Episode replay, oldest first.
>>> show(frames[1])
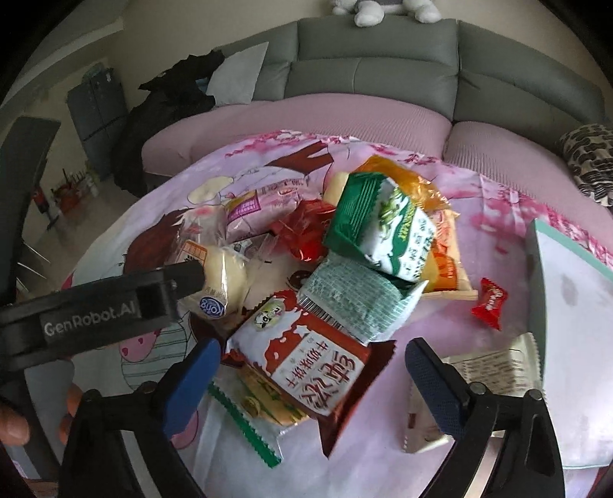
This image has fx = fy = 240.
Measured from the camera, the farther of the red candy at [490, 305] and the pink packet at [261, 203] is the pink packet.
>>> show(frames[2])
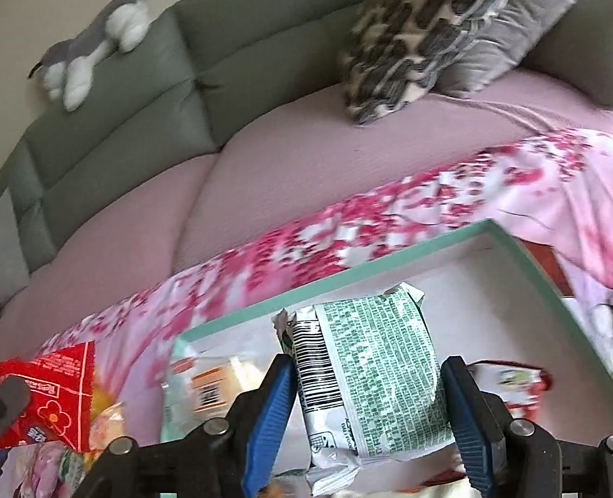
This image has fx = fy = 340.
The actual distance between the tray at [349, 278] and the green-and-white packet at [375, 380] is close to 16.1 cm.
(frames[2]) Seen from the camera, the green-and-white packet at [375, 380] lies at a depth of 10.4 cm.
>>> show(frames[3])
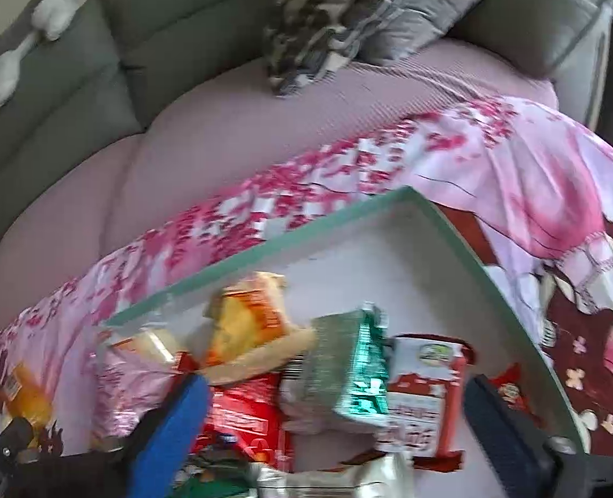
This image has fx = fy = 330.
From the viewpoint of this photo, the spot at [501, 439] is 6.5 cm away.
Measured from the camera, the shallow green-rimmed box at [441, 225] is 21.6 cm away.
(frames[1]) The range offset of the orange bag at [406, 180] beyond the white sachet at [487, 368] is 9.0 cm.
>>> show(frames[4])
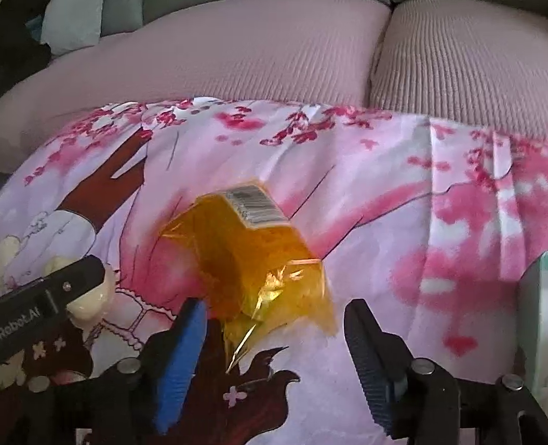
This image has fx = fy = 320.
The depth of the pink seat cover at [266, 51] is 39.7 cm.
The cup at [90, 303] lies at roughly 16.1 cm from the camera.
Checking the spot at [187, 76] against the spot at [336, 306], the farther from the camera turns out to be the spot at [187, 76].
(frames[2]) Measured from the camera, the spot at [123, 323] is 40.6 cm away.
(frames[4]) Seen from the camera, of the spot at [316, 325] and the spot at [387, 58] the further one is the spot at [387, 58].
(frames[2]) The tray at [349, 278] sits 26.4 cm from the camera.
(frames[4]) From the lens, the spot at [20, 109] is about 64.2 cm away.
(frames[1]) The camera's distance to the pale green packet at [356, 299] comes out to 13.4 cm.
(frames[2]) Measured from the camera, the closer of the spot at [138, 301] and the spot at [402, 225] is the spot at [402, 225].
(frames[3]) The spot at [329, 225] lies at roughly 25.1 cm from the camera.
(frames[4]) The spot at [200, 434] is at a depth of 12.5 cm.
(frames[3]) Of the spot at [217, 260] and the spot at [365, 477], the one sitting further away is the spot at [217, 260].
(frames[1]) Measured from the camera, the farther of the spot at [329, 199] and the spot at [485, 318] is the spot at [329, 199].
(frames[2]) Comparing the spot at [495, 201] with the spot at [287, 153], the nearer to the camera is the spot at [495, 201].
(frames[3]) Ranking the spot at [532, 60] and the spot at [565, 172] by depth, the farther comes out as the spot at [532, 60].
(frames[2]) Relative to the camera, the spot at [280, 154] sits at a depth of 55.0 cm.
